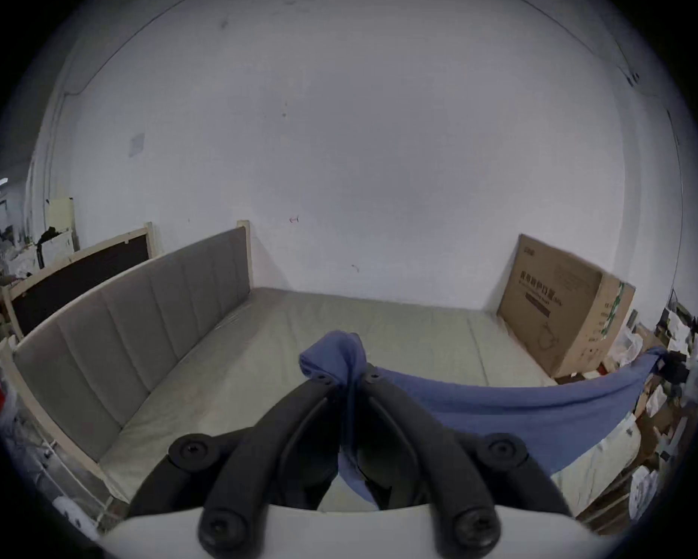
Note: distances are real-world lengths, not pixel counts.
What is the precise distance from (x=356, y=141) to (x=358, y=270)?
0.65 m

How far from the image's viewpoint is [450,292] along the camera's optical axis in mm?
1124

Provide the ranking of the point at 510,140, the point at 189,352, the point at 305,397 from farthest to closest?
the point at 510,140 → the point at 189,352 → the point at 305,397

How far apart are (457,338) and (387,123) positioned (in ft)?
3.46

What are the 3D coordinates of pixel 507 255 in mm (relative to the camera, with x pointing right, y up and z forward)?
(922, 139, 1012)

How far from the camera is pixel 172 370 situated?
1.710 feet

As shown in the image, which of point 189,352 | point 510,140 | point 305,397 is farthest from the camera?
point 510,140

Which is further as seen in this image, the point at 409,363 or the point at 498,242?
the point at 498,242

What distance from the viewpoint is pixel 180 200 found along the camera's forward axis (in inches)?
40.17

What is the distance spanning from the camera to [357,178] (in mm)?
943

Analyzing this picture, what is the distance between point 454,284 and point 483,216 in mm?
406

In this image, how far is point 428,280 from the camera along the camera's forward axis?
110.9 centimetres

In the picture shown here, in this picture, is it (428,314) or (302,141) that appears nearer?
(302,141)

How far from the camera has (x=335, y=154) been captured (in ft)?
2.97

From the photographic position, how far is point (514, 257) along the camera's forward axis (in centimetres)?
101.2

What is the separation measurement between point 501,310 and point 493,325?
196 millimetres

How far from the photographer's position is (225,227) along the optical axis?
3.548 feet

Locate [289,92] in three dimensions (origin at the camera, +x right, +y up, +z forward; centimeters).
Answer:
(-30.0, 94.6, 77.8)

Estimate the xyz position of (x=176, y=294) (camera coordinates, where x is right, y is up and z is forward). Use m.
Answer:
(-0.585, -0.051, 0.568)

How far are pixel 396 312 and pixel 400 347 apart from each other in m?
0.28

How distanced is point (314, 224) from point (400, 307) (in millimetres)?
621

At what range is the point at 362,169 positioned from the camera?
0.92m
